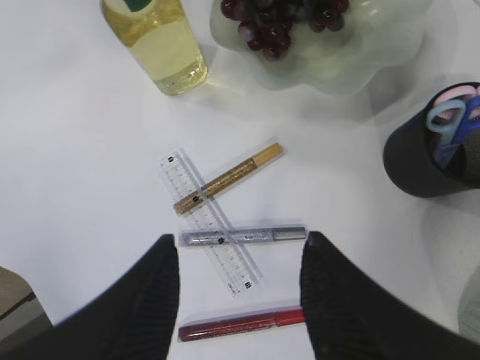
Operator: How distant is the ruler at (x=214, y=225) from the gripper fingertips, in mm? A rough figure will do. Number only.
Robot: 266
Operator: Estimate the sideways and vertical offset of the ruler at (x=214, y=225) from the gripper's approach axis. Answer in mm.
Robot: 21 to the left and 142 down
